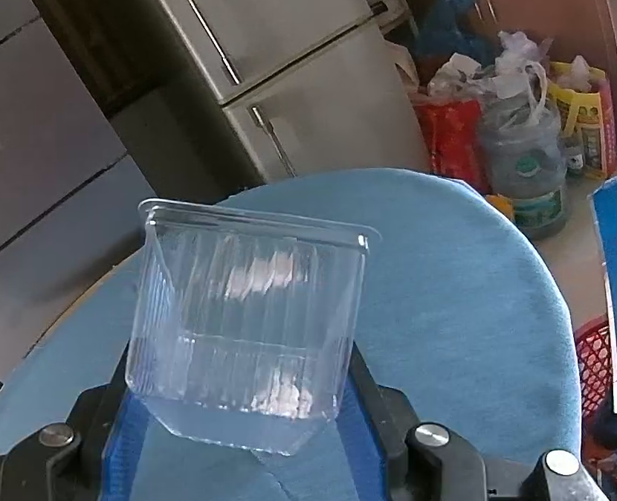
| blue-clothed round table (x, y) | (460, 288) |
